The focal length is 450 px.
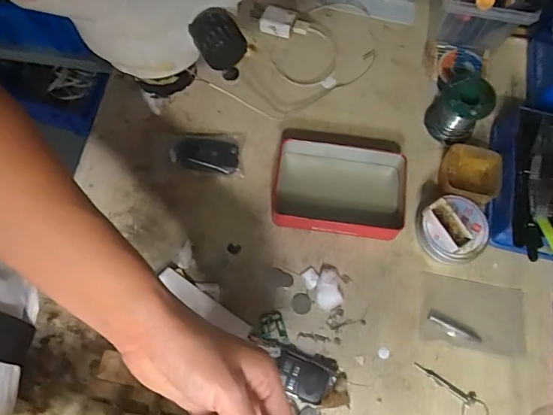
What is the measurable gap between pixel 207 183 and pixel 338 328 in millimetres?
193

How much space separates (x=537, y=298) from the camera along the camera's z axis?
0.44 m

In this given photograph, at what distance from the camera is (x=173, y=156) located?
465 mm

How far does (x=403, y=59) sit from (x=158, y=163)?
30.8cm

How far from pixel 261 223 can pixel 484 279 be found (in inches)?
8.95

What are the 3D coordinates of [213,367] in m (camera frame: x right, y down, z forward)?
(-0.035, 0.088, 0.251)

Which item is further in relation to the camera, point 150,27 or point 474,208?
point 474,208

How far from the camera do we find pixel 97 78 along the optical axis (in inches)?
49.66

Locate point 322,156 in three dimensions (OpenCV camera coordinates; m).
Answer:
(0.049, -0.055, 0.483)

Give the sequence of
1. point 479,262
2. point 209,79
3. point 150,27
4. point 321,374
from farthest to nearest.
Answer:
point 209,79, point 479,262, point 321,374, point 150,27

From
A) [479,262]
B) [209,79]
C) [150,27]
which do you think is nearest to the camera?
[150,27]

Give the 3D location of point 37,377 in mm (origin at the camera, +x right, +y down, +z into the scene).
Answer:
(-214, 152, 407)

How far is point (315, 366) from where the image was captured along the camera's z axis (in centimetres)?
40.9

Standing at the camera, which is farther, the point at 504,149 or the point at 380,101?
the point at 380,101

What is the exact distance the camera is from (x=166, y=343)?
9.77 inches

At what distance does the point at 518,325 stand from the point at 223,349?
0.32 m

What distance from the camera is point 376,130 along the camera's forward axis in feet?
1.66

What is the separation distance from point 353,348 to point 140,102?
0.34 meters

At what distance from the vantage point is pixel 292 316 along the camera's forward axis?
431mm

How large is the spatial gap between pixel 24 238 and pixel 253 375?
154 mm

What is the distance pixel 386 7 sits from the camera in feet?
1.84

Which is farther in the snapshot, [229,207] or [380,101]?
[380,101]

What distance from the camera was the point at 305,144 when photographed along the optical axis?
46.6 cm
